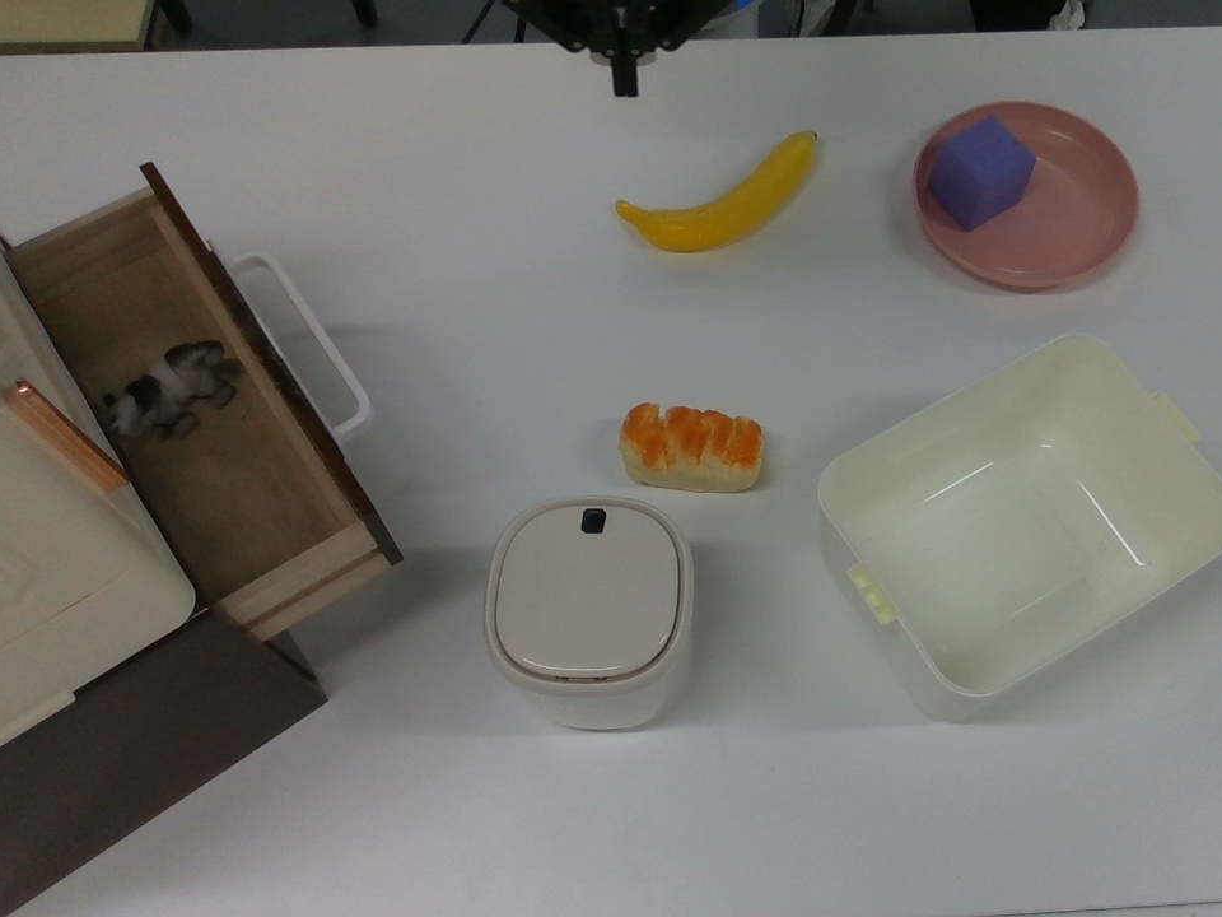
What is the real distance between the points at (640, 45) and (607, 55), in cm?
2.1
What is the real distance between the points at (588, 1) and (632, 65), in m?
0.065
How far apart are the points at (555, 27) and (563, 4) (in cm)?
2.1
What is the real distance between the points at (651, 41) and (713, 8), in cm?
4.7
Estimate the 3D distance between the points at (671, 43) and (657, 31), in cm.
1.0
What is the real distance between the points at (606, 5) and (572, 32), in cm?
3.4
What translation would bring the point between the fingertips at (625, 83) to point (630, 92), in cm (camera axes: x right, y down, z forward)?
0.4, 0.8, -0.9
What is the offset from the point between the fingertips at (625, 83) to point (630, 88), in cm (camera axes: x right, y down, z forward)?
0.5, 0.7, -1.2
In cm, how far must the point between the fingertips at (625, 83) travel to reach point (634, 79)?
2.2
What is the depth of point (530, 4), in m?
0.608
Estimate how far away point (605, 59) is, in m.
0.661
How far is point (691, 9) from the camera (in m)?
0.622
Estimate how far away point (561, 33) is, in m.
0.630
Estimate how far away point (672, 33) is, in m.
0.637
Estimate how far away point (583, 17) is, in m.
0.642
